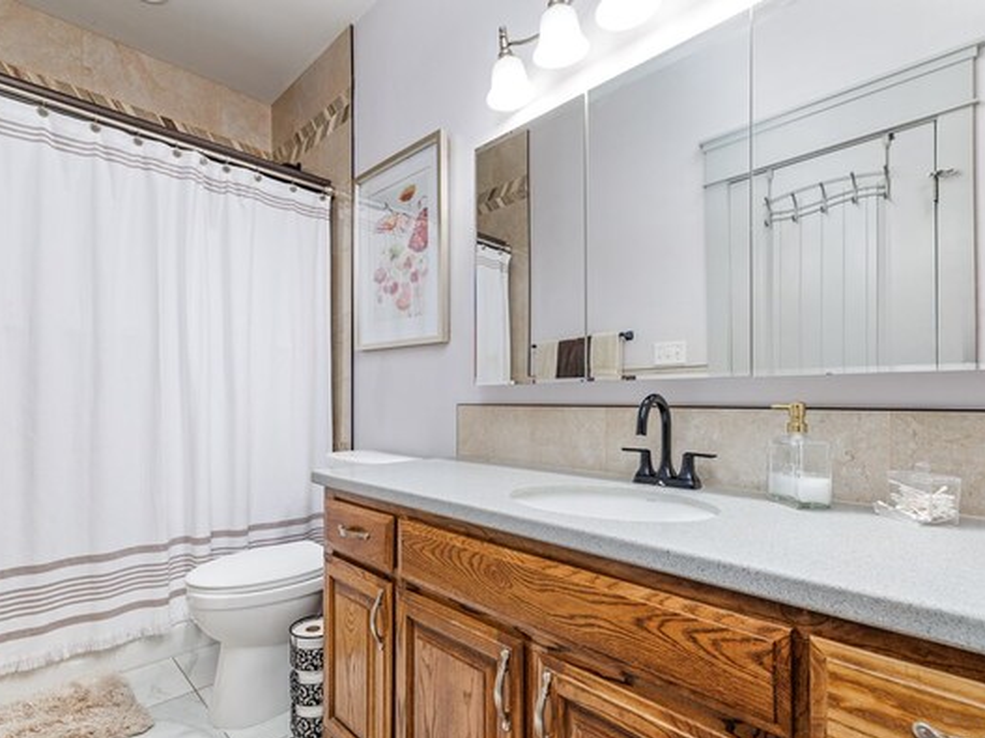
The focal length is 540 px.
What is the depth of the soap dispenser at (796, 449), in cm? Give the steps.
Edge pixels: (800, 403), (800, 507)
Real span ≈ 19.1 cm
Span in pixels = 507 - 403 = 104 px
Distance from the camera = focal length · real span / span in pixels = 540 · 19.1 / 104 = 99.2 cm
